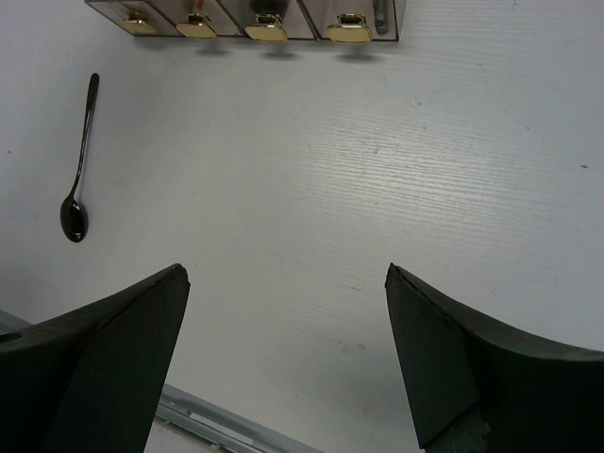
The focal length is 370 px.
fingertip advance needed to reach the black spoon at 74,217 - 21 centimetres
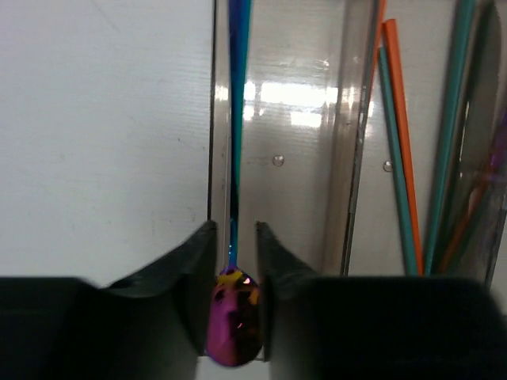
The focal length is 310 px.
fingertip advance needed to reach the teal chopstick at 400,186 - 6 centimetres
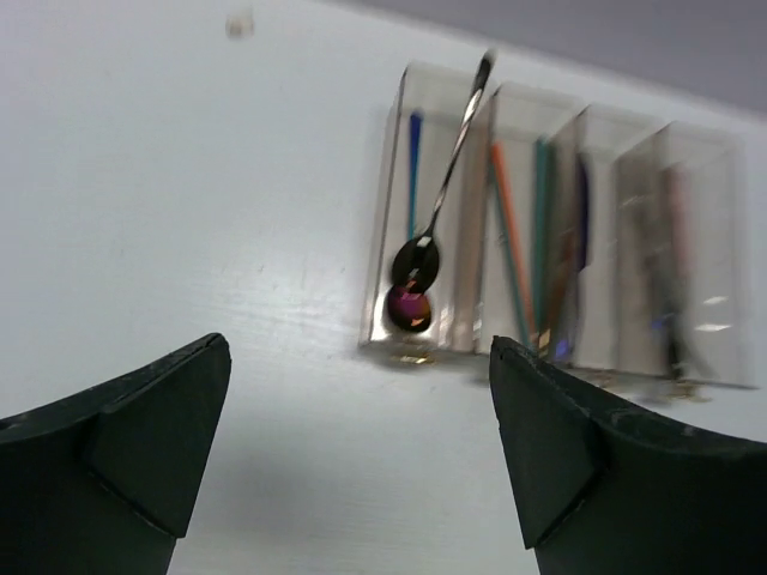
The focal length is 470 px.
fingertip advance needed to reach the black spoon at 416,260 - 19 centimetres
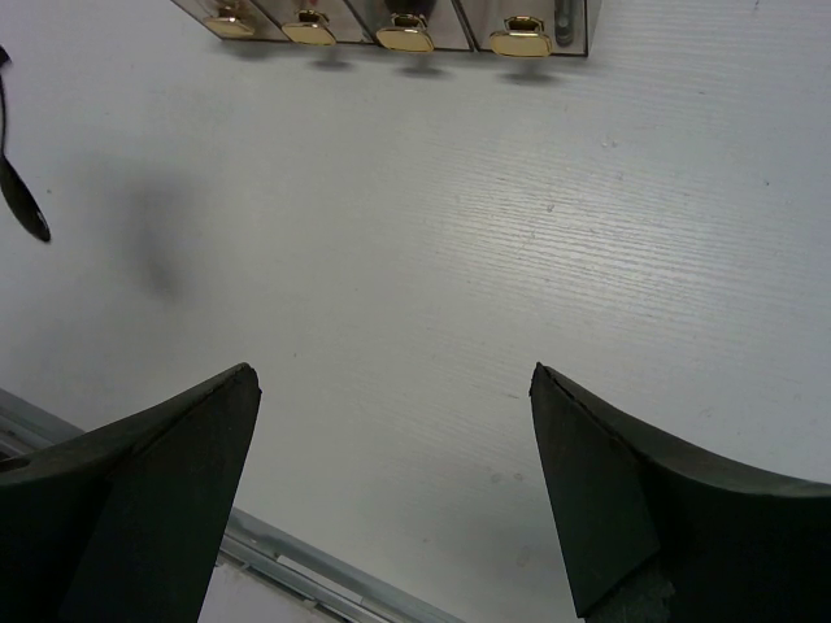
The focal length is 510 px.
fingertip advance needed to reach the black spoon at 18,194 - 18 centimetres
